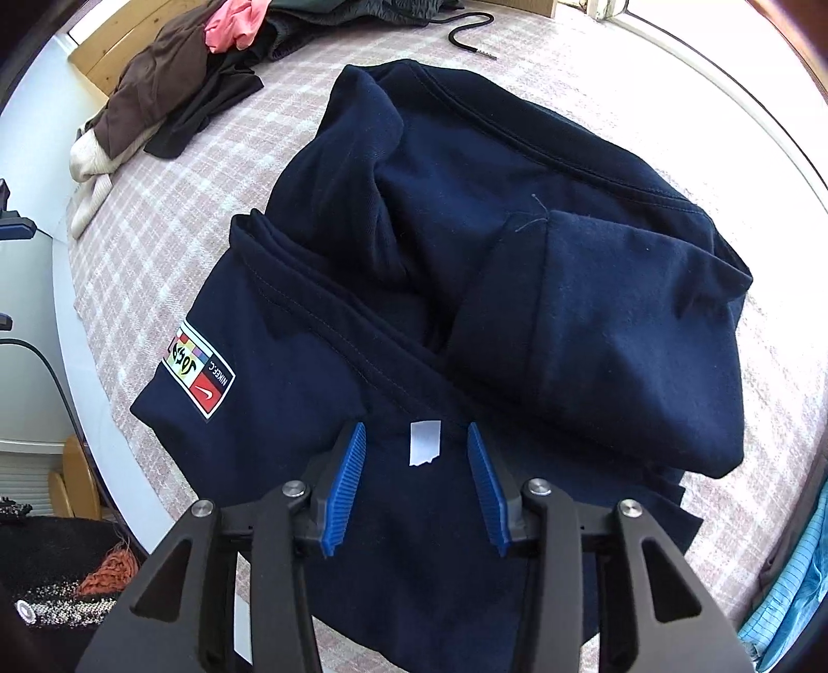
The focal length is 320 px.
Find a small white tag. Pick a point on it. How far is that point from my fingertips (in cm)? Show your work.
Where the fingertips would meet: pixel (418, 437), depth ~ 12.9 cm
Small white tag: pixel (425, 443), depth ~ 11.6 cm
Ahead = object depth - fingertip depth = 11.6 - 12.9 = -1.3 cm
Right of the fingertips ~ 0.2 cm
Down from the fingertips ~ -0.2 cm
Straight-line distance = sqrt(ahead**2 + right**2 + down**2) = sqrt((-1.3)**2 + 0.2**2 + (-0.2)**2) = 1.3 cm
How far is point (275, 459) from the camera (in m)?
0.12
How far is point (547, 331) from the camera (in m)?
0.08
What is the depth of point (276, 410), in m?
0.12
